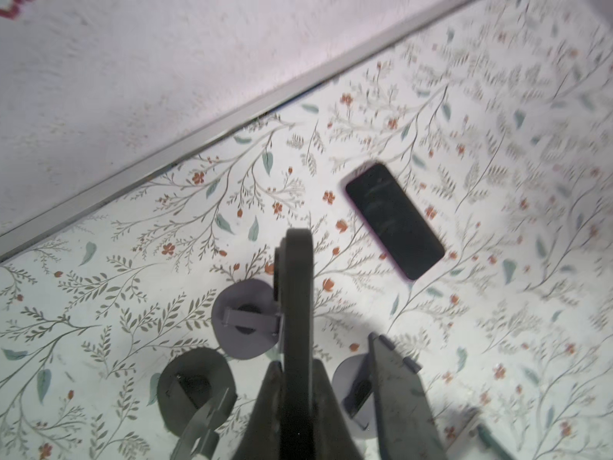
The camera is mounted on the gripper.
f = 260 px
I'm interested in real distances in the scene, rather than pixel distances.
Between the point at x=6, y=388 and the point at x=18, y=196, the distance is 0.196m.
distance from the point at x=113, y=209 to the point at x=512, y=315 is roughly 0.524m
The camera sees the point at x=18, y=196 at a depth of 0.283m.
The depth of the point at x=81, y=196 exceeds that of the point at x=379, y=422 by 0.135m.
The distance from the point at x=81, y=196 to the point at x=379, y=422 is 0.407m.
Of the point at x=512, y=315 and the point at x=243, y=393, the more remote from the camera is the point at x=512, y=315.
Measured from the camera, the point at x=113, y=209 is 0.312m away.
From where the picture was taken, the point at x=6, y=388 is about 0.262m away.
